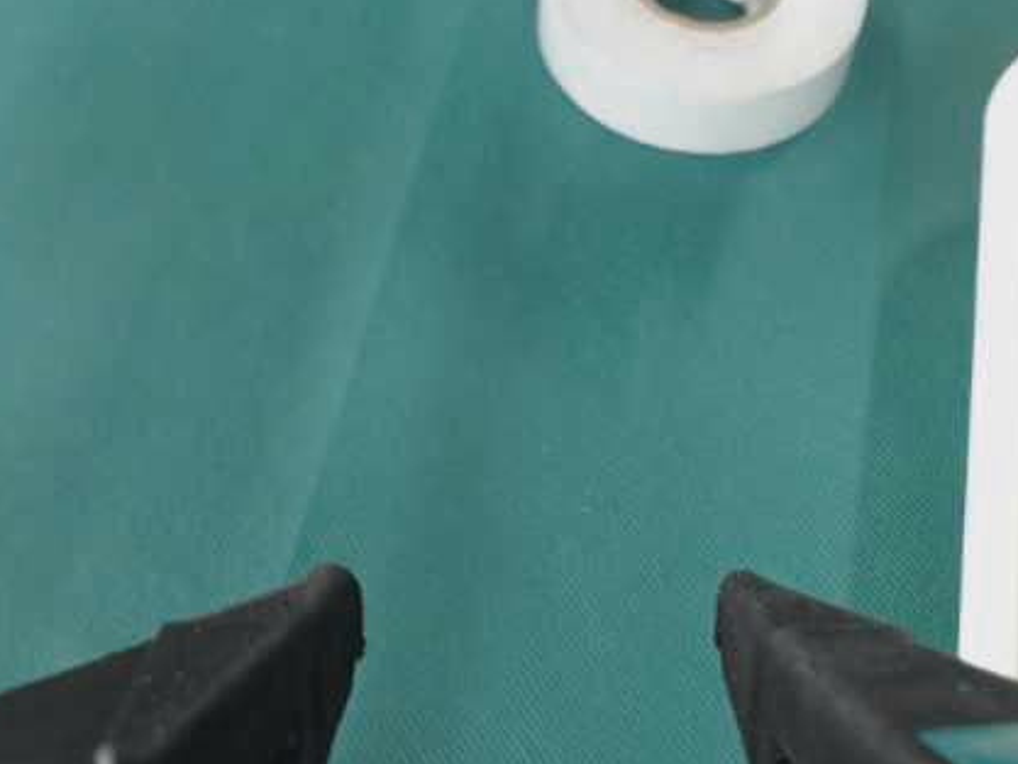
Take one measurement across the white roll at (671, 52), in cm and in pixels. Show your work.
True span: about 7.0 cm
Edges: (543, 52), (850, 52)
Apparent span = 850 - 543 = 307 px
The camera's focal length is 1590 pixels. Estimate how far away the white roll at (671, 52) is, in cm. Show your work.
Distance from the camera = focal length * true span / apparent span = 1590 * 7.0 / 307 = 36.3 cm
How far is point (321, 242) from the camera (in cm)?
34.5
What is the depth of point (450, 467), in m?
0.32
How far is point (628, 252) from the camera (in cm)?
34.8
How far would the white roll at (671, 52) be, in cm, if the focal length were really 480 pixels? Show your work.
Distance from the camera = focal length * true span / apparent span = 480 * 7.0 / 307 = 10.9 cm
